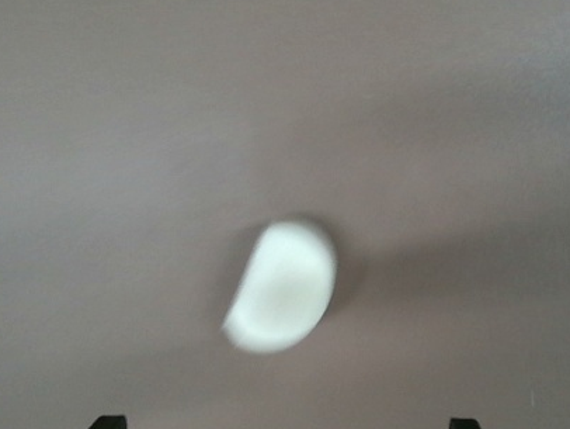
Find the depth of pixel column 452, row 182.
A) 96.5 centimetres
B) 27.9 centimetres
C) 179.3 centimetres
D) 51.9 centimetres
B

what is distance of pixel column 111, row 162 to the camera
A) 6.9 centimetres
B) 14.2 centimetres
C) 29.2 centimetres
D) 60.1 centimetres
C

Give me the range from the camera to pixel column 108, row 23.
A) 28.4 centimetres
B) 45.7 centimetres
A

